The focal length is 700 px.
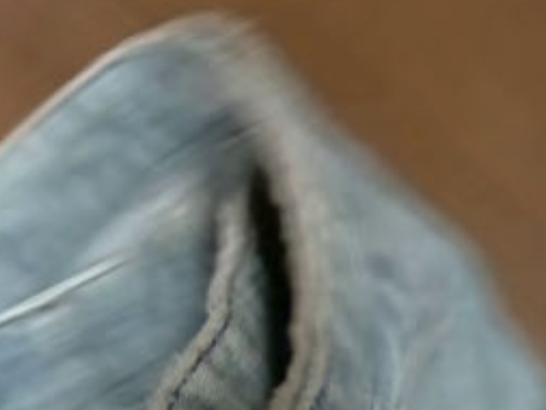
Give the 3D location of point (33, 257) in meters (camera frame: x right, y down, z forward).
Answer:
(-0.074, 0.017, 0.218)

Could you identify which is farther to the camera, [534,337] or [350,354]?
[534,337]

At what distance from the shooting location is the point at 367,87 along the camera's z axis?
30.0 cm

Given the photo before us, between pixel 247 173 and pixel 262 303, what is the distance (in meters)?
0.048

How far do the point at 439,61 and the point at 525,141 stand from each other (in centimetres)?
6.7

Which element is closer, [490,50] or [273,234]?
[273,234]

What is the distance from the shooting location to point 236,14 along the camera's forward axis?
10.57 inches

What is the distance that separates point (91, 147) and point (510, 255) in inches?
8.23

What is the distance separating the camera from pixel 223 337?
247 millimetres

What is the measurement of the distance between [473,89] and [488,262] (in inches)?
3.23

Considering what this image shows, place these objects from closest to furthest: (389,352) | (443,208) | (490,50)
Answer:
(389,352) → (443,208) → (490,50)

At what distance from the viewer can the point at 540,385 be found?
0.341m

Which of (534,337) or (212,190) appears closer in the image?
(212,190)

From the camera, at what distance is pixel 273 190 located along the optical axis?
0.878 feet

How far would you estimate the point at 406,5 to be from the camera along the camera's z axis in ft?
1.039

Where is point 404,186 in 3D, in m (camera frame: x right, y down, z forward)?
(0.057, -0.008, 0.305)

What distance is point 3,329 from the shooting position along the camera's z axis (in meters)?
0.210

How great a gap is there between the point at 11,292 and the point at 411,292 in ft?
0.541

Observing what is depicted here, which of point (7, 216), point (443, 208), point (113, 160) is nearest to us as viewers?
point (7, 216)

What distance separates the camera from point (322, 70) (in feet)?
0.942

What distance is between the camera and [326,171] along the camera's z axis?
0.927 ft

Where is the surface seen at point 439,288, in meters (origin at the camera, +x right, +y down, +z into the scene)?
(0.074, 0.037, 0.309)

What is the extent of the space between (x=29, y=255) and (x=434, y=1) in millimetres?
215
